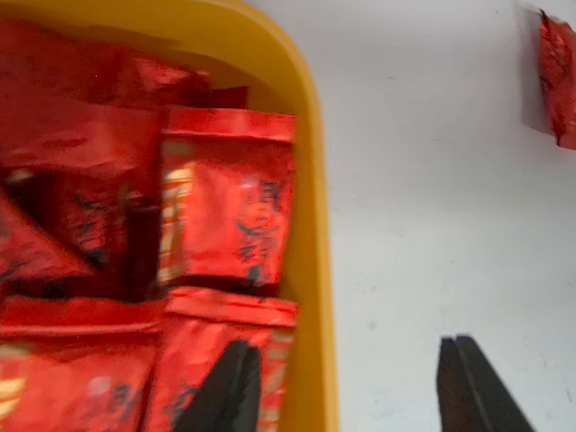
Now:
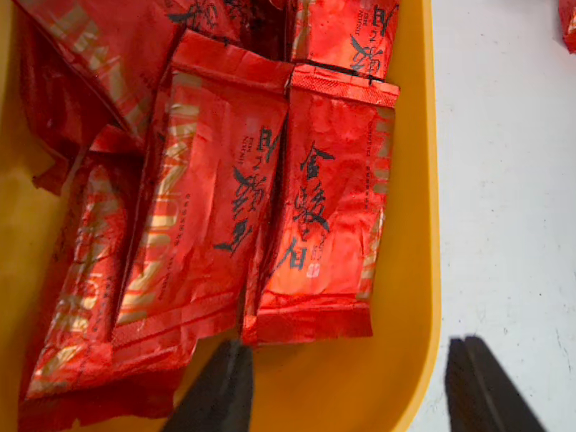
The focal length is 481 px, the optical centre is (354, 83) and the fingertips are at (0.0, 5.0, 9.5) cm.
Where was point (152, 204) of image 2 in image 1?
out of view
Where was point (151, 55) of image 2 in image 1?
out of view
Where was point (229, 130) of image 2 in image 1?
[65, 399]
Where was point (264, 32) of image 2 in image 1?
[141, 226]
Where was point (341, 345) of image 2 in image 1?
out of view
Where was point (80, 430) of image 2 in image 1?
out of view
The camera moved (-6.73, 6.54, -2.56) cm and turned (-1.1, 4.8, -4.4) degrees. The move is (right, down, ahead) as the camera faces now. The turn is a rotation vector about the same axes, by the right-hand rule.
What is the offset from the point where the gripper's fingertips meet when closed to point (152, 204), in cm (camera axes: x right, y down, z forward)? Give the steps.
Match in image 1: out of view, so can't triangulate
Depth ≈ 16.0 cm
Right of the camera ≈ -6.7 cm
Down from the camera ≈ 3.7 cm
From the fingertips = (right, down, depth) - fingertips = (-6.7, 3.7, 16.0) - (0.0, 5.0, 9.5) = (-6.7, -1.3, 6.5) cm
Would closing now pinch that exact spot? no
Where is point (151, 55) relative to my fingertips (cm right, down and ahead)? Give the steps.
Match in image 1: out of view, so can't triangulate
Depth ≈ 15.8 cm
Right of the camera = (x - centre x) × depth / focal length = (151 - 354) × 15.8 / 481 = -6.7 cm
Down from the camera = (y - centre y) × depth / focal length = (55 - 83) × 15.8 / 481 = -0.9 cm
From the fingertips = (right, down, depth) - fingertips = (-6.7, -0.9, 15.8) - (0.0, 5.0, 9.5) = (-6.7, -5.9, 6.3) cm
Would closing now pinch that exact spot? no
